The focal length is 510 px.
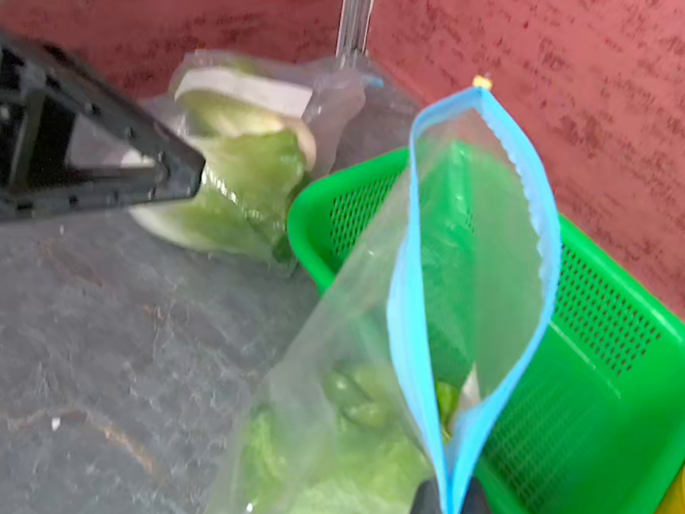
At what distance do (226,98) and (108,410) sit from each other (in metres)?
0.29

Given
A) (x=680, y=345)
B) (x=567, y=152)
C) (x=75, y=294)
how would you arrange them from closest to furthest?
(x=680, y=345) < (x=75, y=294) < (x=567, y=152)

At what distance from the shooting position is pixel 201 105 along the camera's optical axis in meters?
0.55

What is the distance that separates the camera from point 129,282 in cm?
52.9

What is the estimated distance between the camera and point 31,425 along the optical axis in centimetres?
44.4

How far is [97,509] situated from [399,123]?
0.55 meters

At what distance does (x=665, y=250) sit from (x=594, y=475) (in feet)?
0.94

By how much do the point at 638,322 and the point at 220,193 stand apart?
419 millimetres

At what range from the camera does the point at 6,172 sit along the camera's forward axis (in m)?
0.21

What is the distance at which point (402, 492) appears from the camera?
0.20 metres

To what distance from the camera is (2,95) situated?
0.20 meters

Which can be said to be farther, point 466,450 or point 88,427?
point 88,427

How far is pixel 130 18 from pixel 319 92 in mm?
269

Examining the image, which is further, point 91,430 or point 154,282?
point 154,282

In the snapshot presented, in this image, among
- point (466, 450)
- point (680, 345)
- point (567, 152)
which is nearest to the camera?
point (466, 450)

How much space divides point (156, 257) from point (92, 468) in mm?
189

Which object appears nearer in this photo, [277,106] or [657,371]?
[657,371]

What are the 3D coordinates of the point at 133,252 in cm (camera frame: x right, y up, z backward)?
(-19.7, 0.7, -55.2)

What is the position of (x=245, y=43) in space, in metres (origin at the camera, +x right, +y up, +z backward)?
(-0.137, 0.299, -0.790)

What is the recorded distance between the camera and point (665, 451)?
37.2 cm

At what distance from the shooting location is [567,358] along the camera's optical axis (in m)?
0.52

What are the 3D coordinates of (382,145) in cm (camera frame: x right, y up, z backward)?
(6.0, 14.7, -71.3)

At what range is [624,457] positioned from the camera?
16.86 inches
